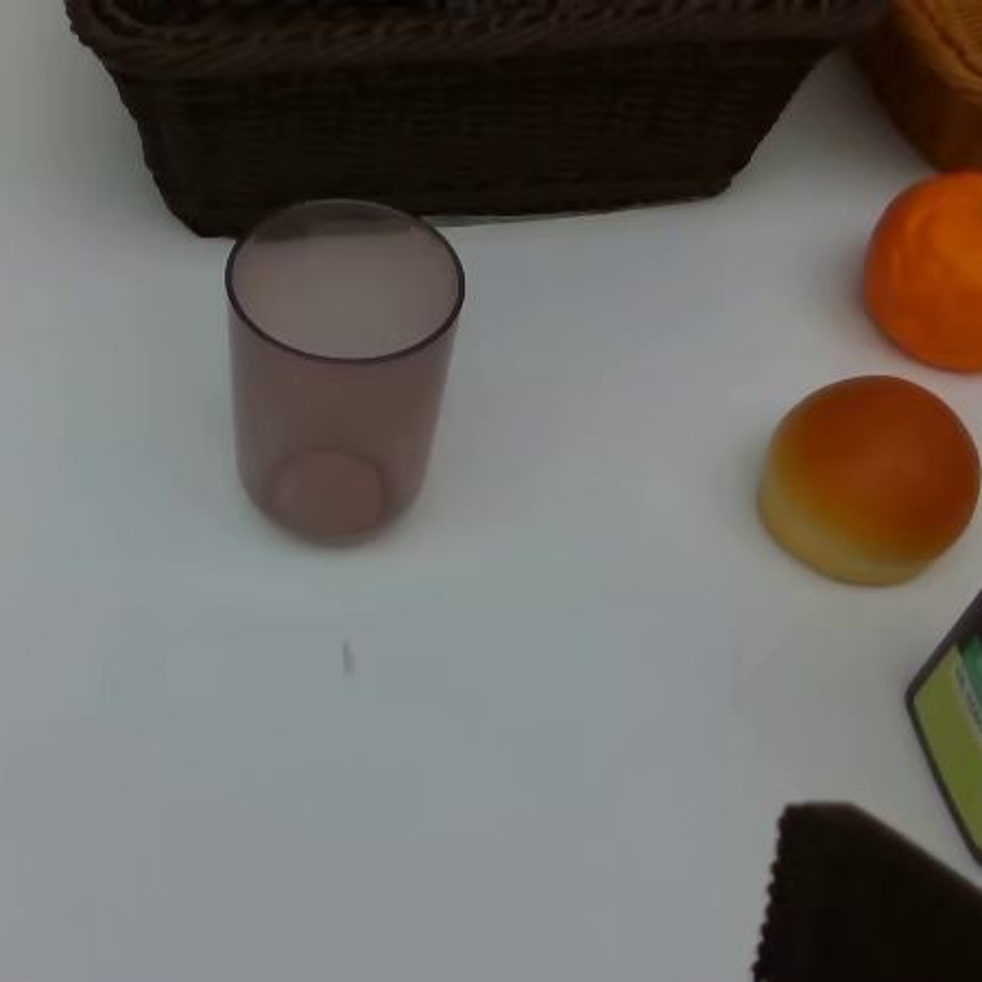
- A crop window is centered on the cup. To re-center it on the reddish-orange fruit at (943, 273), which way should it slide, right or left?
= right
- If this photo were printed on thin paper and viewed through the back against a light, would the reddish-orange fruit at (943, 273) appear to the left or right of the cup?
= left
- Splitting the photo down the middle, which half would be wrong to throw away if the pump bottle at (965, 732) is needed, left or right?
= right
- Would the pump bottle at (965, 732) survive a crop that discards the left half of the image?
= yes
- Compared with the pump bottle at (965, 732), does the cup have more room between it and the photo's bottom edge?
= yes
